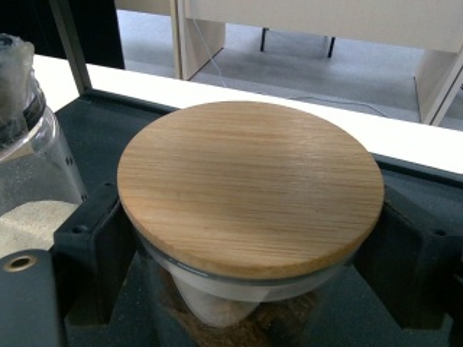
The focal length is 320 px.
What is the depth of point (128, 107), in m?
0.27
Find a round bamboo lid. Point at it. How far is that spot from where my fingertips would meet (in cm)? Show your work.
Where the fingertips would meet: pixel (235, 192), depth: about 11.2 cm
Round bamboo lid: pixel (251, 184), depth: about 6.8 cm
Forward = object depth - fingertip depth = 6.8 - 11.2 = -4.4 cm
Right of the fingertips: about 0.0 cm
Down from the fingertips: about -0.4 cm
Straight-line distance = sqrt(forward^2 + right^2 + down^2) = sqrt((-4.4)^2 + 0.0^2 + (-0.4)^2) = 4.4 cm
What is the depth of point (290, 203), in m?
0.07
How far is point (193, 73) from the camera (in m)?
1.72
